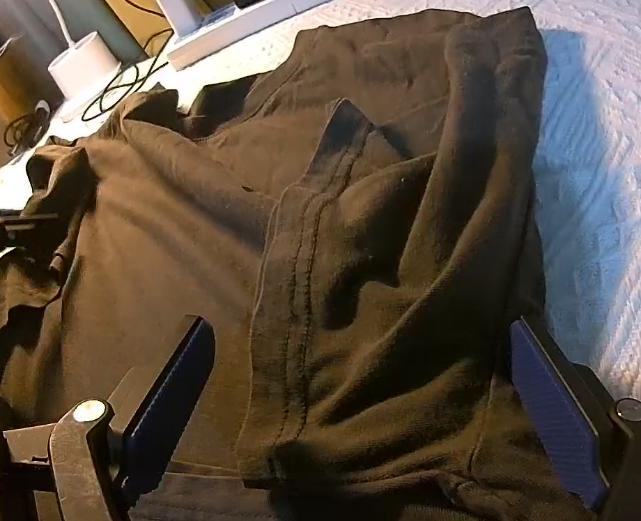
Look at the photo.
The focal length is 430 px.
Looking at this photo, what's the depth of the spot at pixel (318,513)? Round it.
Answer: Approximately 0.11 metres.
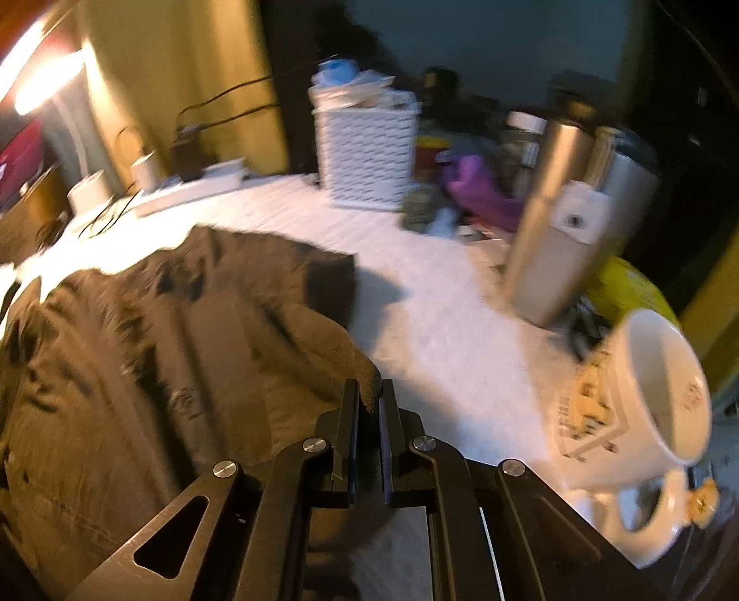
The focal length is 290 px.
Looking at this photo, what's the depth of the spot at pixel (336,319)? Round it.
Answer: Approximately 0.20 metres.
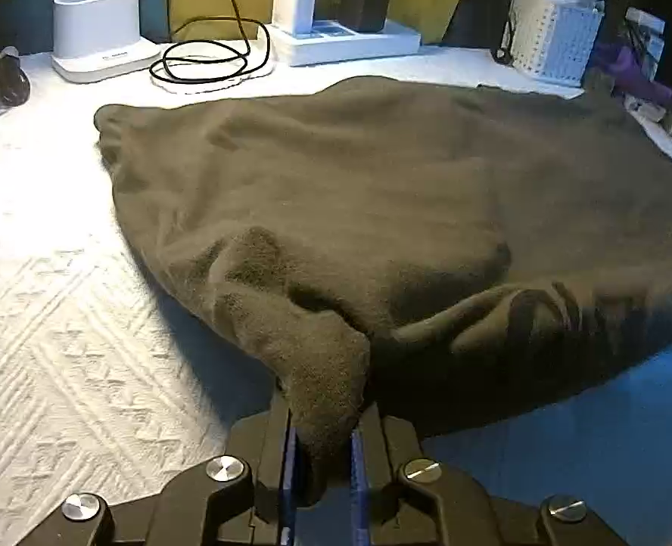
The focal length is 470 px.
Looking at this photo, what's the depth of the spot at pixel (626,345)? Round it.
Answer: Approximately 0.16 metres.
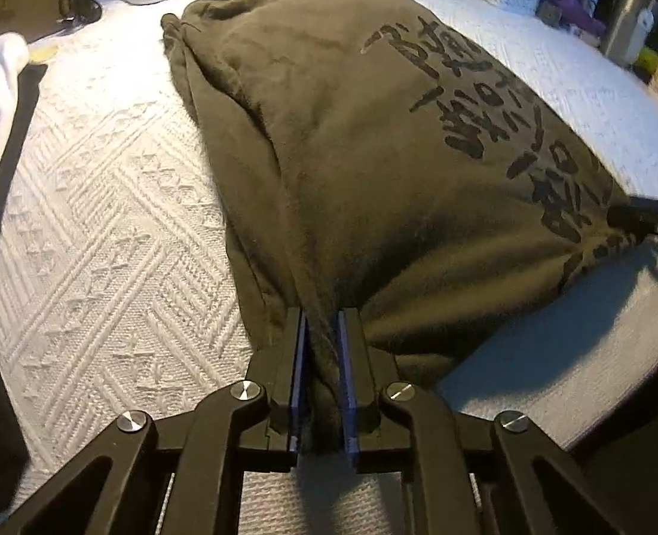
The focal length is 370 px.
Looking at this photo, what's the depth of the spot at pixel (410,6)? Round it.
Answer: Approximately 0.26 metres.
